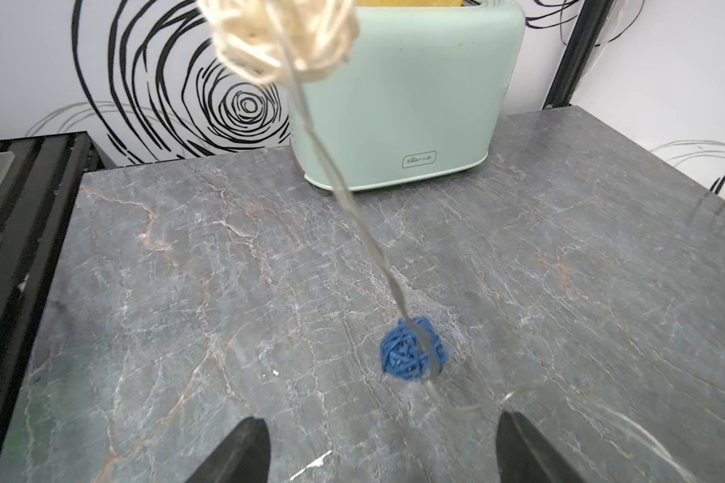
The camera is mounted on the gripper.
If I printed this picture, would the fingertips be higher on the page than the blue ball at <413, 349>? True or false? False.
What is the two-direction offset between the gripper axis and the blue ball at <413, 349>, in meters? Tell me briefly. You'd move 0.021 metres right and 0.096 metres down.
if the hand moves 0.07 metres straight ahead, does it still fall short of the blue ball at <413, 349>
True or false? true
